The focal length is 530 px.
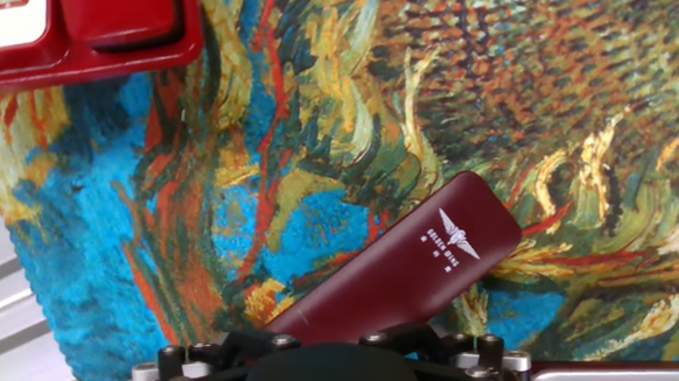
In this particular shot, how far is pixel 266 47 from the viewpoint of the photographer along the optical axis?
29.0cm

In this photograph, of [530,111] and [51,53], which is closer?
[51,53]

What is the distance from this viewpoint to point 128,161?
0.30m

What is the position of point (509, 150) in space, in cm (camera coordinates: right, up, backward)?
(9.2, 2.2, -28.9)

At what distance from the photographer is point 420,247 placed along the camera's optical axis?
0.845 feet

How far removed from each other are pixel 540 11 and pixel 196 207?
21.6 centimetres

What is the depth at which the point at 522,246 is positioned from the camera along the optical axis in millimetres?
290

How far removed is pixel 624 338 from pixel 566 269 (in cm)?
5.1

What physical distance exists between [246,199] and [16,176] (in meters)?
0.13

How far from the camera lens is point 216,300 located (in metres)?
0.30

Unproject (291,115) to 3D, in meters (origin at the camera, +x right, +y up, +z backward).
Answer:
(-0.027, 0.042, -0.293)

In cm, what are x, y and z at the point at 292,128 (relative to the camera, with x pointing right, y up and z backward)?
(-2.6, 3.5, -29.4)

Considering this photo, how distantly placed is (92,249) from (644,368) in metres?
0.29

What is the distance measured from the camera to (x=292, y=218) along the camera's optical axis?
29.6 centimetres

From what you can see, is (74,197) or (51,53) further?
(74,197)

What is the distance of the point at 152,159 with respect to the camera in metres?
0.30

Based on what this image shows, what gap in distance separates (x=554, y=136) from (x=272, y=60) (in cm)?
15.9

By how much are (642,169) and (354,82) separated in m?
0.16

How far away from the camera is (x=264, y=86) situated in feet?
0.96

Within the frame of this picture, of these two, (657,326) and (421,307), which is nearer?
(421,307)

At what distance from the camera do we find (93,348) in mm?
305
